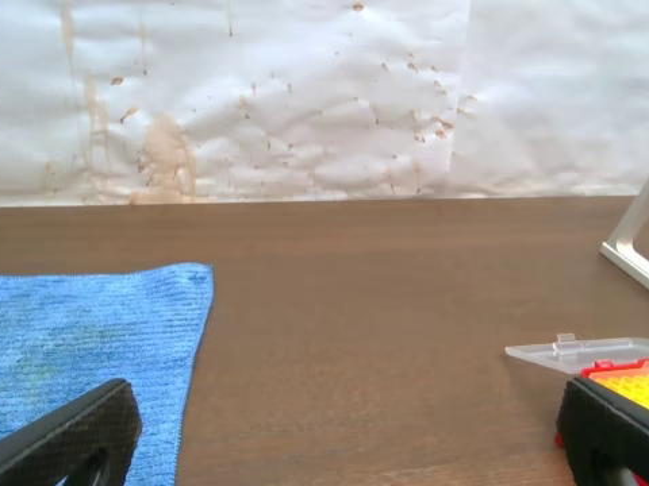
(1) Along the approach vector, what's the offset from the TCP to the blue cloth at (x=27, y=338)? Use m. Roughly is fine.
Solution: 0.19
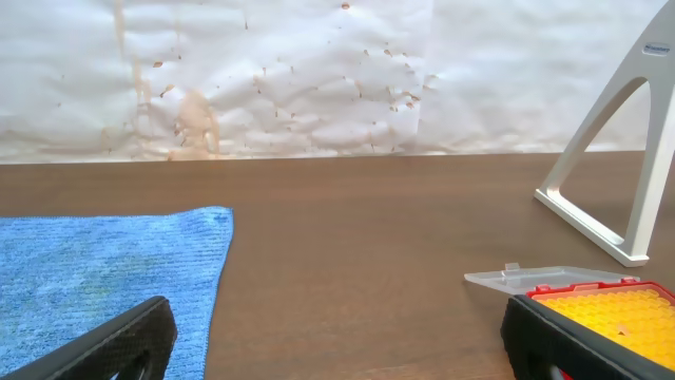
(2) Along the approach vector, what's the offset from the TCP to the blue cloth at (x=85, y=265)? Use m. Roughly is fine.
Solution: 0.19
